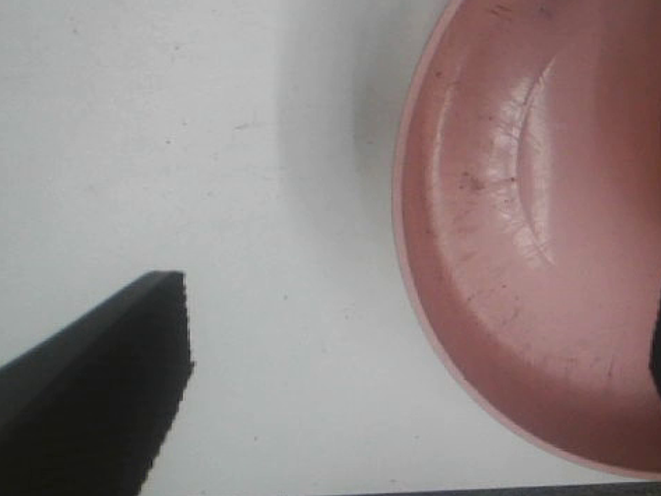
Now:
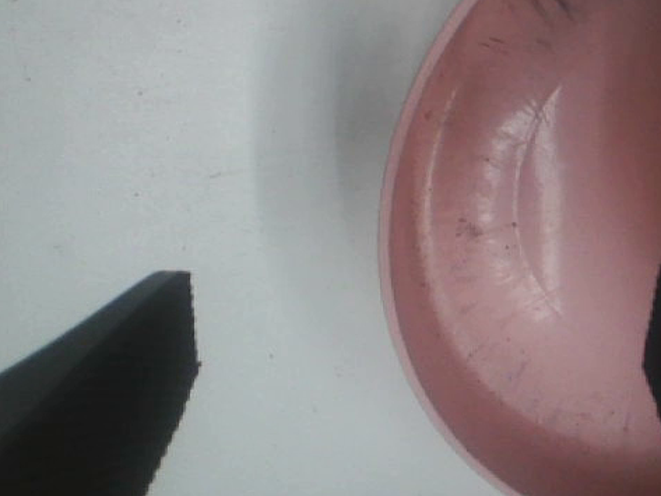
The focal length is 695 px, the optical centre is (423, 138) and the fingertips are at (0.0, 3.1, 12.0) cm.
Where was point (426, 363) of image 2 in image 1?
[433, 304]
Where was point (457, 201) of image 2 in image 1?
[462, 156]
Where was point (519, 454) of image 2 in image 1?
[514, 392]
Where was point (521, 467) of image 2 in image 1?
[517, 403]
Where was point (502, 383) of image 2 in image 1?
[498, 326]
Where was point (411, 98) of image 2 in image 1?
[424, 59]
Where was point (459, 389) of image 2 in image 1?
[460, 330]
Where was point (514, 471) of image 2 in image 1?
[512, 407]
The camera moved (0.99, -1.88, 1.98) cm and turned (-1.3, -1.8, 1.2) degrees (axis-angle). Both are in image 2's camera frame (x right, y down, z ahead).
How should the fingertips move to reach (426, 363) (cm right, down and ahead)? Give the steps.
Same point in image 1: (433, 304)
Lens distortion: small
Corrected for the turn = (433, 304) rotated by (1.3, 1.8, -1.2) degrees = (458, 287)
Disparity in y = 287 - 363 = -76 px
Pixels from centre = 287 - 138 = 149 px
Depth = (focal length * move down - pixels from centre * move ahead) / disparity = (695 * (-1.88) - 149 * 1.98) / (-76) = (-1306.6 - 295.02) / (-76) = -1601.62 / (-76) = 21.1 cm
Right of the camera = (x - centre x) * depth / focal length = (426 - 423) * 21.1 / 695 = 0.1 cm
Down from the camera = (y - centre y) * depth / focal length = (363 - 138) * 21.1 / 695 = 6.8 cm
From the fingertips = (right, down, depth) - fingertips = (0.1, 6.8, 21.1) - (0.0, 3.1, 12.0) = (0.1, 3.7, 9.1) cm
Is that point where the fingertips would close? no
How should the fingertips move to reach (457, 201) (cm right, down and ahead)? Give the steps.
Same point in image 1: (462, 156)
Lens distortion: small
Corrected for the turn = (462, 156) rotated by (1.3, 1.8, -1.2) degrees = (484, 139)
Disparity in y = 139 - 201 = -62 px
Pixels from centre = 139 - 138 = 1 px
Depth = (focal length * move down - pixels from centre * move ahead) / disparity = (695 * (-1.88) - 1 * 1.98) / (-62) = (-1306.6 - 1.98) / (-62) = -1308.58 / (-62) = 21.1 cm
Right of the camera = (x - centre x) * depth / focal length = (457 - 423) * 21.1 / 695 = 1.0 cm
Down from the camera = (y - centre y) * depth / focal length = (201 - 138) * 21.1 / 695 = 1.9 cm
From the fingertips = (right, down, depth) - fingertips = (1.0, 1.9, 21.1) - (0.0, 3.1, 12.0) = (1.0, -1.2, 9.1) cm
Is that point where the fingertips would close? no
